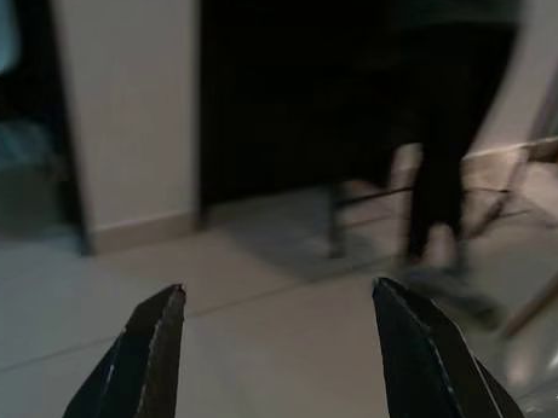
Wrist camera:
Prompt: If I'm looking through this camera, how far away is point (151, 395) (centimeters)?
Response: 8.2 cm

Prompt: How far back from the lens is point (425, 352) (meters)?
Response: 0.082 m

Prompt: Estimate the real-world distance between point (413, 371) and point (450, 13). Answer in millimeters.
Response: 1071 mm

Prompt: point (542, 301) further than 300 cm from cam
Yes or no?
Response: no

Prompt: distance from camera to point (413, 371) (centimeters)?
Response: 8.4 cm

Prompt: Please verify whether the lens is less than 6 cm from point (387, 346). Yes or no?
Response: no

